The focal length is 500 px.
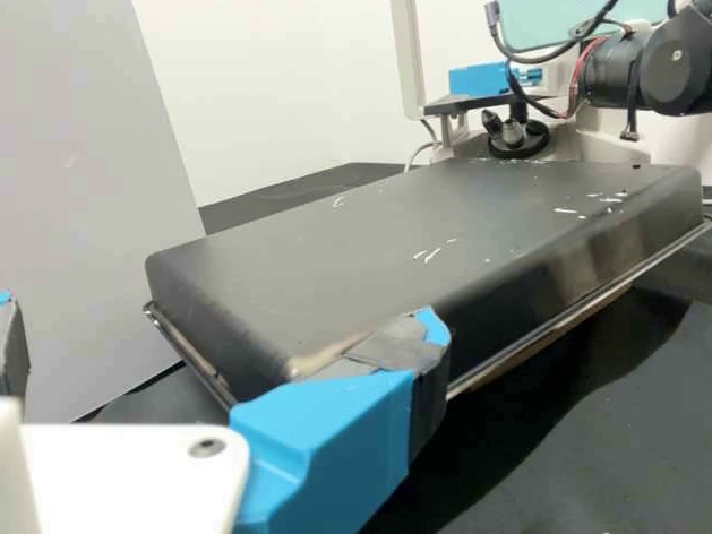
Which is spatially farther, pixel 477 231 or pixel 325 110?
pixel 325 110

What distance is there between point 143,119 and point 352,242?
21.7 centimetres

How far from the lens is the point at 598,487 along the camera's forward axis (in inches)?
10.54

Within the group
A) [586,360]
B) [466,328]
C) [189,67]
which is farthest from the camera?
[189,67]

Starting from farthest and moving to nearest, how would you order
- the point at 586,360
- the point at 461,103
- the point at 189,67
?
1. the point at 189,67
2. the point at 461,103
3. the point at 586,360

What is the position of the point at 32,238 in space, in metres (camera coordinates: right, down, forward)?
(-0.246, -0.022, 0.390)

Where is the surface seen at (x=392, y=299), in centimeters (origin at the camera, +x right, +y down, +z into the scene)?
(1.9, 1.7, 26.8)

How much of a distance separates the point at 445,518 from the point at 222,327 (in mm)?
159

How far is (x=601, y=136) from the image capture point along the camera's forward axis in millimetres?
567

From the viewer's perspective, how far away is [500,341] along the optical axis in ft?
0.923

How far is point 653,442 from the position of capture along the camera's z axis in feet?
0.946

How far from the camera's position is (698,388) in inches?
12.59

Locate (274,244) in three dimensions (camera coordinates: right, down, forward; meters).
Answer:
(-0.063, -0.017, 0.389)

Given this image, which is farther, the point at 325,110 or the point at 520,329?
the point at 325,110

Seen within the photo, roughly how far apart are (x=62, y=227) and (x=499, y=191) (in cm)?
34.9

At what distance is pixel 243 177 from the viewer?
1.160 metres

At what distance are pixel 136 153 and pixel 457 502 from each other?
0.363 metres

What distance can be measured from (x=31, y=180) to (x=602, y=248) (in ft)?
1.335

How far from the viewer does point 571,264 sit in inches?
12.18

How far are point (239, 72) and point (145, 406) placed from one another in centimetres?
87.4

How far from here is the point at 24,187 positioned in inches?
15.01

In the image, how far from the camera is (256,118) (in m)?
1.151

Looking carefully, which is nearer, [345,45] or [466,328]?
[466,328]
